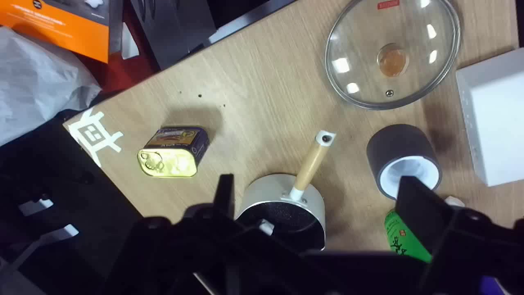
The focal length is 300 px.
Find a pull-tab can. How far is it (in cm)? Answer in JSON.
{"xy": [174, 152], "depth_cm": 47.5}
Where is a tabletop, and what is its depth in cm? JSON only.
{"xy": [262, 102], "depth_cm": 49.0}
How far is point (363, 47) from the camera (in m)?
0.422
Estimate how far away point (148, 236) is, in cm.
9.9
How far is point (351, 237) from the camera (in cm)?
63.4
